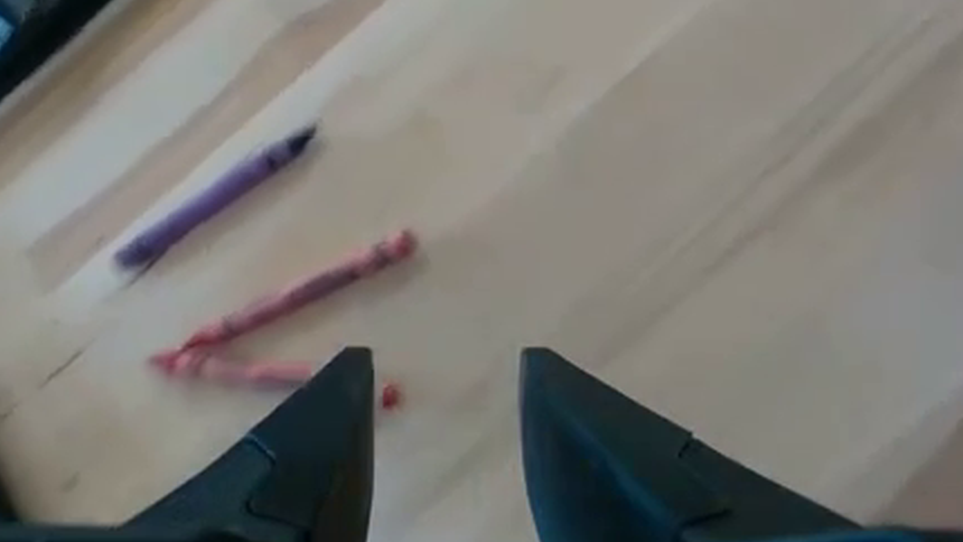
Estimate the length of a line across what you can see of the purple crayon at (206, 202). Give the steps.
Physical span ≈ 9.3 cm
Edges: (116, 269), (311, 126)
Span in pixels = √((311 - 116)² + (269 - 126)²) = 242 px
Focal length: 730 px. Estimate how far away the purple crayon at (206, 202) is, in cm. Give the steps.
Distance = focal length · physical span / span in pixels = 730 · 9.3 / 242 = 28.1 cm
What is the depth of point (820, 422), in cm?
20.8
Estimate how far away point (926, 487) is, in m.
0.197
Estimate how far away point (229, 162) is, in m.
0.282
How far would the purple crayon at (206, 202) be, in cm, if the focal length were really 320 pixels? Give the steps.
Distance = focal length · physical span / span in pixels = 320 · 9.3 / 242 = 12.3 cm
